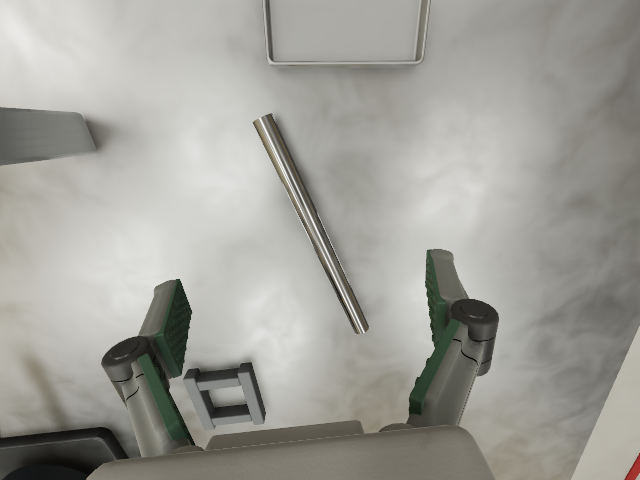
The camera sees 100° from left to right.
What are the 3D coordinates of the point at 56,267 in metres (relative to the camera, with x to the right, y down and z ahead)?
(-0.294, 0.031, 0.298)

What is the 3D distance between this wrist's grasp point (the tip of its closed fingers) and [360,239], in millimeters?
153

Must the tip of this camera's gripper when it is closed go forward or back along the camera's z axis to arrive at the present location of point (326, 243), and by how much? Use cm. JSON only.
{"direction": "forward", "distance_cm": 12.3}

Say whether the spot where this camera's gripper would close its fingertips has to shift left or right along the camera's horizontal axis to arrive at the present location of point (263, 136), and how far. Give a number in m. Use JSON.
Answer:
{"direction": "left", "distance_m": 0.041}

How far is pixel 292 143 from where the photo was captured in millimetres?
257

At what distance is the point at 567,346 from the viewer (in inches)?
14.62

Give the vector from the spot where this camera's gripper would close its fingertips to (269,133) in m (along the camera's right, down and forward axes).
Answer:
(-0.036, -0.118, 0.078)

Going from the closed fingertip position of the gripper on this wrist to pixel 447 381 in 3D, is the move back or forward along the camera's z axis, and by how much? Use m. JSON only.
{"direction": "back", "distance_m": 0.077}

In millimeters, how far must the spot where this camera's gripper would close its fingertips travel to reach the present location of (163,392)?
87

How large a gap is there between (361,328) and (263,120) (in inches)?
9.79

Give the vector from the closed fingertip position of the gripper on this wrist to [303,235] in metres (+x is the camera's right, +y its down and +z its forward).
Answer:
(-0.010, -0.029, 0.137)

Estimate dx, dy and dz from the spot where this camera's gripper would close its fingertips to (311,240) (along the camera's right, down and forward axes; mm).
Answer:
(0, -24, 122)

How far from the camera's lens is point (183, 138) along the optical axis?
0.825 ft

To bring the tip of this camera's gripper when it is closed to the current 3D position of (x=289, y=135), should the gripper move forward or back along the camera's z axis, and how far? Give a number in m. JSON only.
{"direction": "forward", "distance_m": 0.097}

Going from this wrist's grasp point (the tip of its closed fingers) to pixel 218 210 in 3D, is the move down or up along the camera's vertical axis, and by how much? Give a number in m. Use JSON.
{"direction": "up", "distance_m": 0.055}

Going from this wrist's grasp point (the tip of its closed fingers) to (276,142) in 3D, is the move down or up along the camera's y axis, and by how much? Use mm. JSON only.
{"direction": "up", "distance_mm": 111}

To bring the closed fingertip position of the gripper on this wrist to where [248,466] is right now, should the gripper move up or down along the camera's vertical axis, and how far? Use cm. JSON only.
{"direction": "down", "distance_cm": 1.8}

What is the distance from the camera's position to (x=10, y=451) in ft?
1.34
